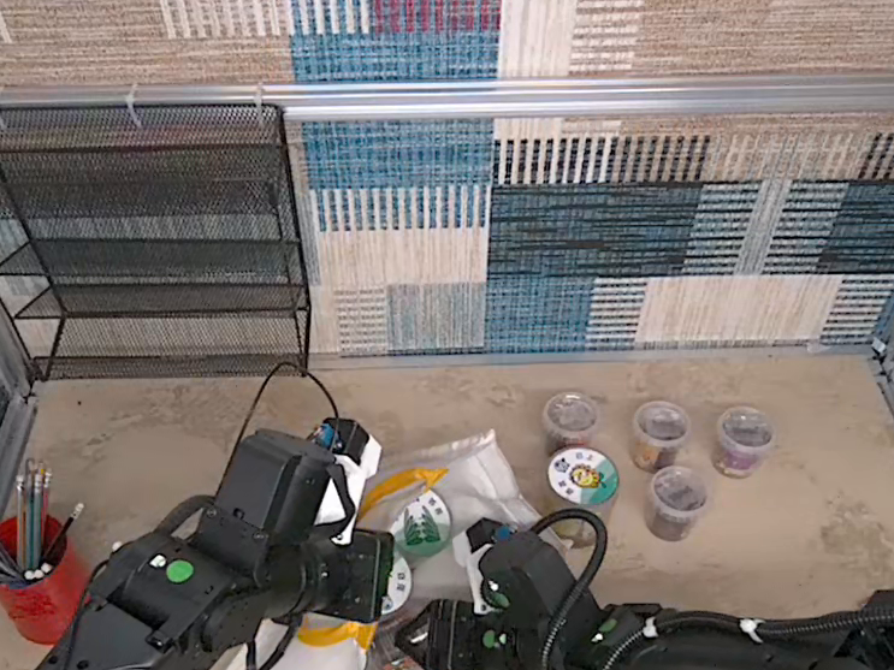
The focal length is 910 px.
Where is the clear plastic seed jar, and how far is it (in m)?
(574, 414), 1.101 m
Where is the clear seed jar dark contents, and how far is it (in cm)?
(744, 433), 107.6 cm
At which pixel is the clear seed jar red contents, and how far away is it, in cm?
(661, 422), 108.6 cm
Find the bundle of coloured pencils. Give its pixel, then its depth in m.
(33, 481), 0.909 m
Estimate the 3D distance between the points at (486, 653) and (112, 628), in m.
0.39
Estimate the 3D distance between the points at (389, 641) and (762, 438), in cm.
50.4
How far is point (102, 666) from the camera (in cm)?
48.4
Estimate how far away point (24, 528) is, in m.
0.93
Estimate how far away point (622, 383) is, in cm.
121.8
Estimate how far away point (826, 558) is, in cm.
103.5
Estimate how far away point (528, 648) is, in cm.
76.9
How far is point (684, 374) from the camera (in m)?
1.22
